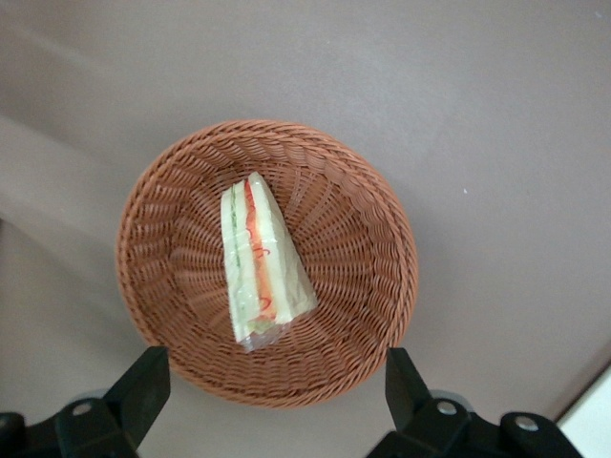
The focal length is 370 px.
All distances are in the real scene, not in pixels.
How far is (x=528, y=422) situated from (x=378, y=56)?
1.083 ft

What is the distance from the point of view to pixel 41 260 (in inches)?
16.98

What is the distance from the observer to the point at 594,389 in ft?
1.344

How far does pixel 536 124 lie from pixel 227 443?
51.0cm

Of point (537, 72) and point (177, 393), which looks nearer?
point (537, 72)

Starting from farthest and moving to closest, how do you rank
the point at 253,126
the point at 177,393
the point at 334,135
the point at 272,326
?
1. the point at 177,393
2. the point at 334,135
3. the point at 253,126
4. the point at 272,326

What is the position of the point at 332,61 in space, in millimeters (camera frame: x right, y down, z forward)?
(23, -164, 350)

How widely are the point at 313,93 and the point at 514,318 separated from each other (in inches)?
12.52

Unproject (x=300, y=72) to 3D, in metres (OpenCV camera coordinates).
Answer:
(-0.008, -0.156, 0.354)

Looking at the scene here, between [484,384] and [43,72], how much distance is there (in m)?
0.582

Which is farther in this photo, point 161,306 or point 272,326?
point 161,306

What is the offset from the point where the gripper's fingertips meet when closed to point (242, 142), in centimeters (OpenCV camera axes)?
(-4.7, -13.4, 16.8)

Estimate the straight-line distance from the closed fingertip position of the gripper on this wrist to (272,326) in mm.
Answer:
123

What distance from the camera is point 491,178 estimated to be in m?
0.365

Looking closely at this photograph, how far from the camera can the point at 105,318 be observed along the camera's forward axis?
0.444 m

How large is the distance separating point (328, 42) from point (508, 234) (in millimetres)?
260

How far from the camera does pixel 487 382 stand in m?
0.423

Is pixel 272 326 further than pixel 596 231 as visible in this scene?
No

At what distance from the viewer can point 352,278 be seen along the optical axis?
39.0 cm

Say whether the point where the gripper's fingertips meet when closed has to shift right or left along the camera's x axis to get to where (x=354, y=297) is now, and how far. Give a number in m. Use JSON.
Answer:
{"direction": "right", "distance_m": 0.062}

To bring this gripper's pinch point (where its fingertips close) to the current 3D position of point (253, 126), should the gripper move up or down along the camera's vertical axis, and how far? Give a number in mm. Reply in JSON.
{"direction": "up", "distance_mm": 145}

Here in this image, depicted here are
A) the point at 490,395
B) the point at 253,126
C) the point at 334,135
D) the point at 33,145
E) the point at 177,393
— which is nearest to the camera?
the point at 253,126

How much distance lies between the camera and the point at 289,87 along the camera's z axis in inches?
14.12

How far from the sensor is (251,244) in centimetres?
31.1

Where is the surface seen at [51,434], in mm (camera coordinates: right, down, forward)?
(-68, 53, 98)

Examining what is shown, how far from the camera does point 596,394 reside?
41.1cm

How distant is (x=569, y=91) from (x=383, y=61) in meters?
0.173
